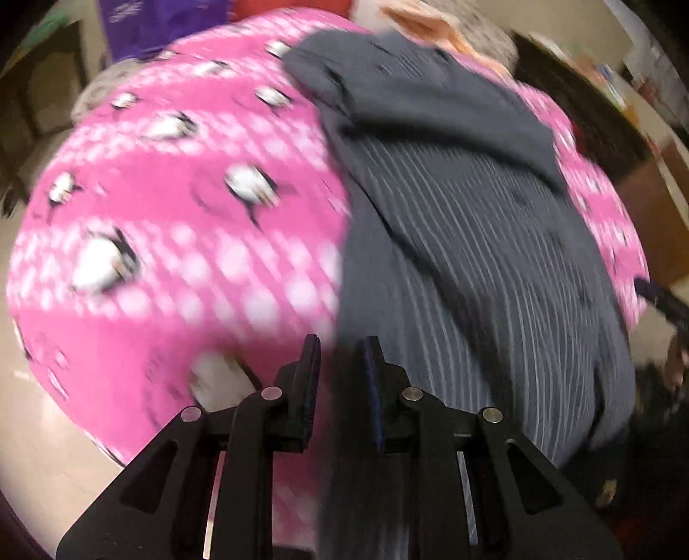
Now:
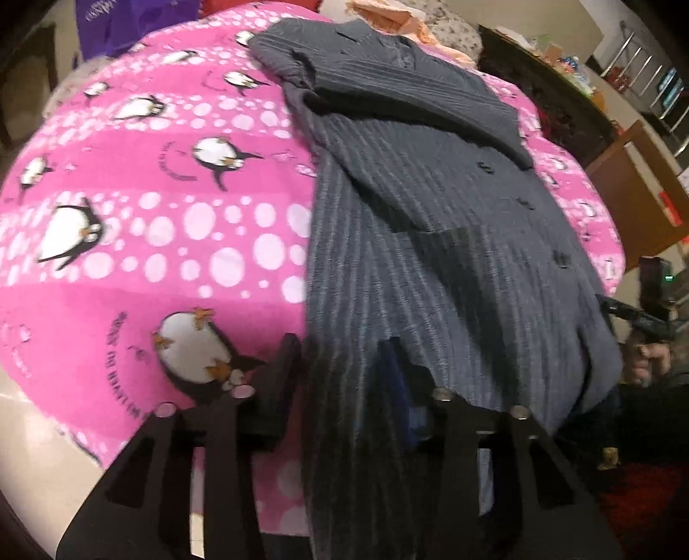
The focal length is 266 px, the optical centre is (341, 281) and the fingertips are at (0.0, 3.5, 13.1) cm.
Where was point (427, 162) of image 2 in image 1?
[460, 193]
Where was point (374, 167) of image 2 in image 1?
[407, 204]
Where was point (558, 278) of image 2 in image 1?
[580, 313]
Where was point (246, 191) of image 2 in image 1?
[279, 227]
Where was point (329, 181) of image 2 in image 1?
[360, 217]
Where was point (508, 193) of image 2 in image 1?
[538, 222]
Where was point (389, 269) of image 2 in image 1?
[414, 312]
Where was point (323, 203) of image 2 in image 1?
[353, 241]
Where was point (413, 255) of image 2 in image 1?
[437, 299]
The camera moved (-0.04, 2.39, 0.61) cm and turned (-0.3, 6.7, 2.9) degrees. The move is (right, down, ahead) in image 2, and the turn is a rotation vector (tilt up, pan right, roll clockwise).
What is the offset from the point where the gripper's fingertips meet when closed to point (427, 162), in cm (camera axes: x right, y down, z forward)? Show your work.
Same point in image 1: (460, 193)
Lens distortion: too large to triangulate
Depth ≈ 20.5 cm
Right of the camera ≈ 7.5 cm
Down from the camera ≈ -10.3 cm
From the fingertips = (right, down, depth) − fingertips = (7.5, -10.3, 20.5) − (0.0, 3.5, 13.1) = (7.5, -13.8, 7.4) cm
Between the fingers? no
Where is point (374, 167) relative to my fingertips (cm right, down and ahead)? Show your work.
Same point in image 1: (407, 204)
Lens distortion: too large to triangulate
Depth ≈ 16.7 cm
Right of the camera ≈ 2.3 cm
Down from the camera ≈ -7.7 cm
From the fingertips = (right, down, depth) − fingertips = (2.3, -7.7, 16.7) − (0.0, 3.5, 13.1) = (2.3, -11.2, 3.6) cm
Between the fingers? no
